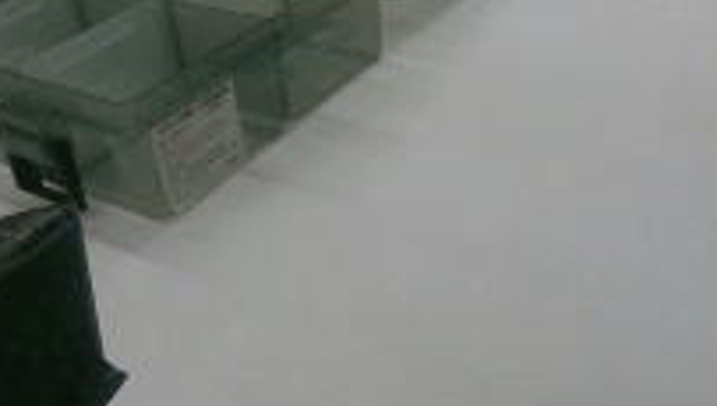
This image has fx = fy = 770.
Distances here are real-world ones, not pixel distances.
(1) How long would a straight line from the point at (x=227, y=287) to the point at (x=238, y=26) be? Answer in a sentence.
Solution: The distance is about 95mm.
(2) Of the point at (x=203, y=111) and the point at (x=301, y=86), which lies nearer to the camera? Tell me briefly.
Solution: The point at (x=203, y=111), it seems.
(3) How far does the camera sit from the point at (x=347, y=203)? Tell me briefly.
Solution: Approximately 239mm.
(4) quick check: the point at (x=227, y=287) or the point at (x=231, y=203) closer to cam? Answer in a sentence.
Solution: The point at (x=227, y=287) is nearer.
(5) Distance of the point at (x=429, y=128) from the lens? Tell me briefly.
Solution: 271mm or so.
(6) Estimate the camera's range to the point at (x=238, y=26). Tell me briefly.
Solution: 261mm from the camera.
(7) How far does the point at (x=231, y=203) sit from the point at (x=429, y=128)? Answer in a sentence.
Solution: My estimate is 74mm.
